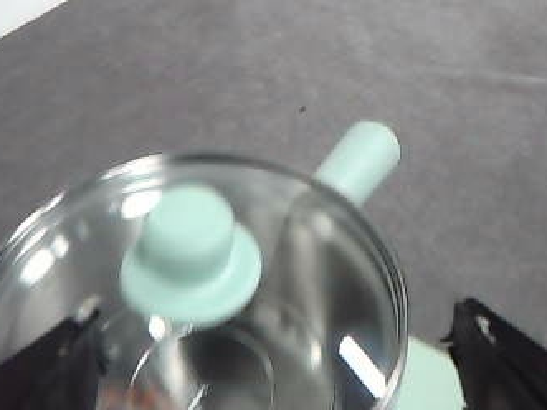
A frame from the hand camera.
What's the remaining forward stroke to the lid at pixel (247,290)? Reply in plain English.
Still 5 inches.
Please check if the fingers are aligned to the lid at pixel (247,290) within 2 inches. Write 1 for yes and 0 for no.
0
